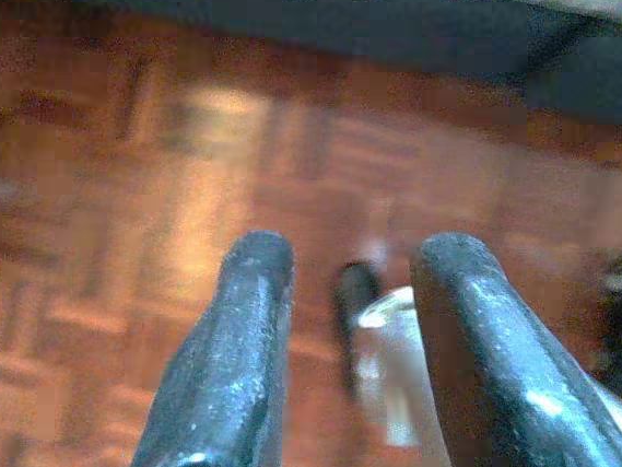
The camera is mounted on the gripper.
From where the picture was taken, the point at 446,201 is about 0.658 metres away.
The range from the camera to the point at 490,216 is 0.658 metres.
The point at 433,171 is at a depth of 0.657 metres.
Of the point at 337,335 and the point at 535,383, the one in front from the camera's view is the point at 535,383.
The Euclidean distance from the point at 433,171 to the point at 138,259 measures 0.471 metres.
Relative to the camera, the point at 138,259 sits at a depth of 0.692 metres.
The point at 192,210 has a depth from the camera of 0.683 metres.
